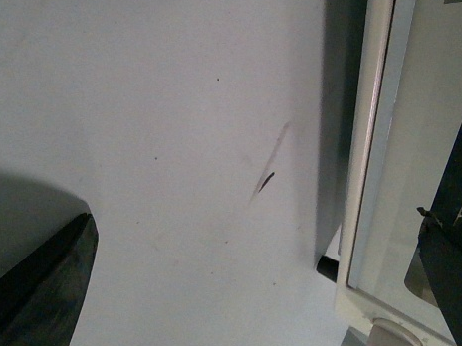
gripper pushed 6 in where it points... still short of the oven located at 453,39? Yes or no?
No.
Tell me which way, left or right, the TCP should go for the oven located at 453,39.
Going by the photo, right.
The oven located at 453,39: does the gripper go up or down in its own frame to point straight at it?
Go up.
